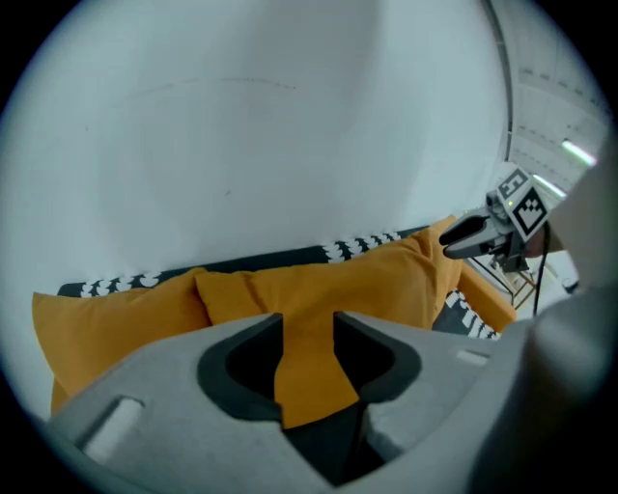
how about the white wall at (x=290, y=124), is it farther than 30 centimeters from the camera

no

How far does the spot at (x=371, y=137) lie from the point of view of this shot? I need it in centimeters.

25.5 centimeters

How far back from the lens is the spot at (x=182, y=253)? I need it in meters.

0.222 meters

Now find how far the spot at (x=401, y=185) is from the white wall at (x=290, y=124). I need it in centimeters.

34.7 centimeters

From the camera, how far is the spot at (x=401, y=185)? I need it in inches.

14.5 inches

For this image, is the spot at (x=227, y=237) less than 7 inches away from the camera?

no

